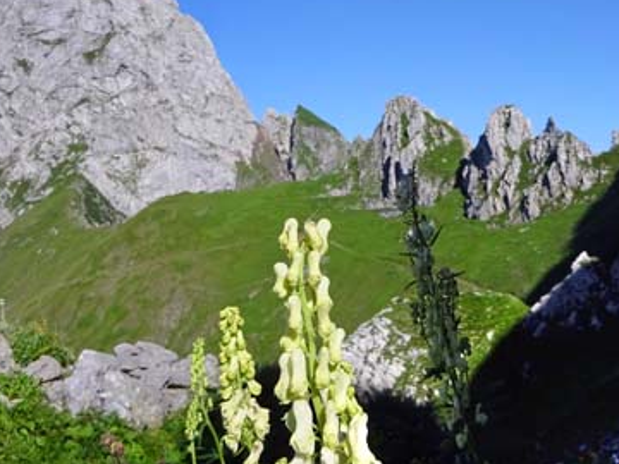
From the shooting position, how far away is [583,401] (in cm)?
2650

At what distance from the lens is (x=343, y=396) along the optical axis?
2.75 m

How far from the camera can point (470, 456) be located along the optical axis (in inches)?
244

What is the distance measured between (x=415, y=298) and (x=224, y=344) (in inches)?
113

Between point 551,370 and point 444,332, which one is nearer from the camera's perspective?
point 444,332

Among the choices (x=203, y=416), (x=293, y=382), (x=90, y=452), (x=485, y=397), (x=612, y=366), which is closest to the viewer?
(x=293, y=382)

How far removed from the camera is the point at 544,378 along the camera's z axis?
35.3 metres

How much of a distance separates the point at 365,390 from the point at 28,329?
1047 centimetres

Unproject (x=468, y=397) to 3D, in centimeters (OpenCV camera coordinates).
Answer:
(154, 161, 657)

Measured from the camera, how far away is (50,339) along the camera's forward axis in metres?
18.9

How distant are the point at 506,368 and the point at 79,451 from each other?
26.0 meters

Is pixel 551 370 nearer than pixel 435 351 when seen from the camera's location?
No

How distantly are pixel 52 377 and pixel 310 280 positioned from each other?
15612 mm

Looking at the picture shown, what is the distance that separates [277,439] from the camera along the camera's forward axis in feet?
55.5

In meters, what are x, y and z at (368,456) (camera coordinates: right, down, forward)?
(0.24, 0.91, 2.77)

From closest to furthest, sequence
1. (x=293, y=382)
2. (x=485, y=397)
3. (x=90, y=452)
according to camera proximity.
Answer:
(x=293, y=382)
(x=485, y=397)
(x=90, y=452)

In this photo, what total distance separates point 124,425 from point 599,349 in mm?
31298

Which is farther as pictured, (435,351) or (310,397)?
(435,351)

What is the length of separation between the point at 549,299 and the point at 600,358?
17.7ft

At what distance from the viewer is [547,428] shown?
2584cm

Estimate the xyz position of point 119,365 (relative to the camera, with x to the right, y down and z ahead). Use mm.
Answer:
(-4477, 3175, 16694)

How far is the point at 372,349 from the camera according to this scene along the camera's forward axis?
96.4 feet

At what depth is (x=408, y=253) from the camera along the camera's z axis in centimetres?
697
